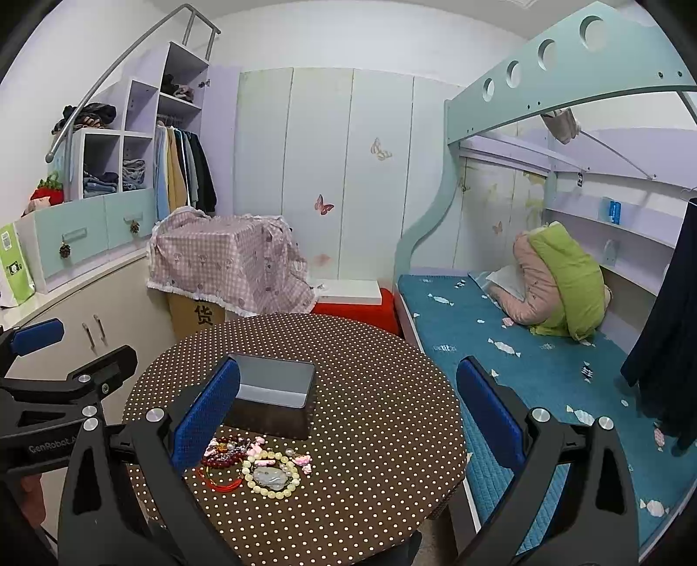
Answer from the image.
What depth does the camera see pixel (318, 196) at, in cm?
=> 165.3 cm.
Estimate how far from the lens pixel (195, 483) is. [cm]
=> 21.8 cm.
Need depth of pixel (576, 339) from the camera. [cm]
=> 96.0 cm.
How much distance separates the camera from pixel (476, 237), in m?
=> 1.704 m.
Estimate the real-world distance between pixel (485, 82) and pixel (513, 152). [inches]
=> 30.8 in.
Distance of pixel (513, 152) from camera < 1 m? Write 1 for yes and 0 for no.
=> 0
